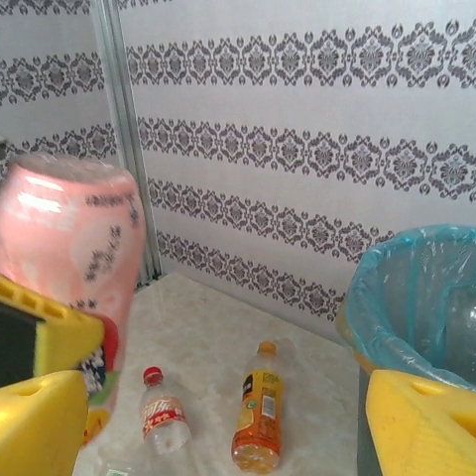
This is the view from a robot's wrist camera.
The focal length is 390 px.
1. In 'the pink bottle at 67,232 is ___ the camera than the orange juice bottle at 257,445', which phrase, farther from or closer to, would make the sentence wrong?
Farther from.
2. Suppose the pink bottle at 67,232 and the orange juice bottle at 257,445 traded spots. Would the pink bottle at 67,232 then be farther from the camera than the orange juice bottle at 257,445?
Yes.
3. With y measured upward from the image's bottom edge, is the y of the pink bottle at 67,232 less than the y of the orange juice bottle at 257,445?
No.
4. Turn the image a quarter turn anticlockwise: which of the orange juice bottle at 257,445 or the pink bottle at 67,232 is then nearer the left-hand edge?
The pink bottle.
